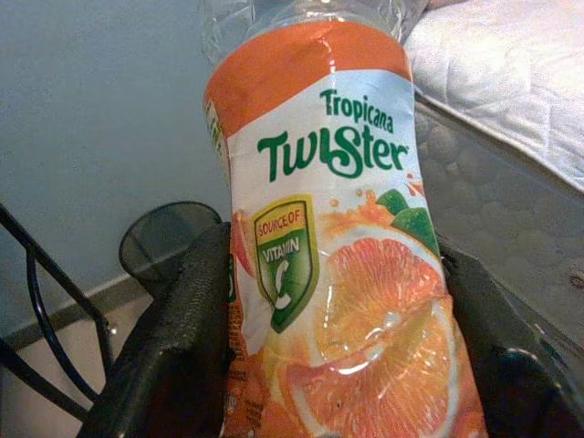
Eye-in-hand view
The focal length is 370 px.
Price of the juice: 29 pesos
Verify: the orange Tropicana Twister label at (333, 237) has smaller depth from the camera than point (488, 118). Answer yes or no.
Yes
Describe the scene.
A black gripper holds a plastic Tropicana Twister bottle with orange slices pictured on its label. Behind it are a plain wall, a dark mesh bin on the floor and a mattress on the right. Black metal bars show at the left edge.
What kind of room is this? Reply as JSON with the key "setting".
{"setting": "bedroom"}
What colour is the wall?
Light blue
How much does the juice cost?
The juice costs 29 pesos.
